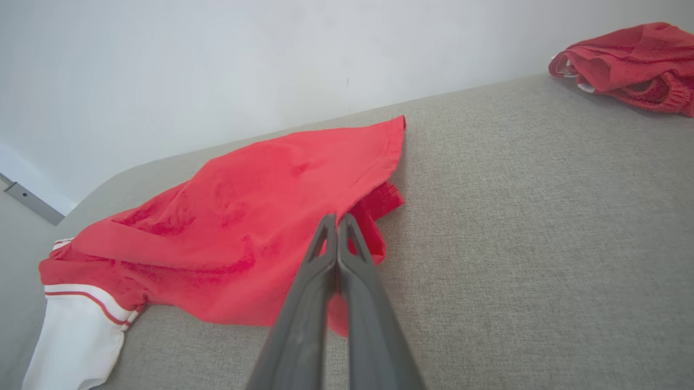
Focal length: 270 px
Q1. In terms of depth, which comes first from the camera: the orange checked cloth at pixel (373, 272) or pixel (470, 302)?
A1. This photo doesn't show any orange checked cloth.

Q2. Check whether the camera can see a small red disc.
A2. no

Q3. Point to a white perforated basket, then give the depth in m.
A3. The camera can't see the white perforated basket from here.

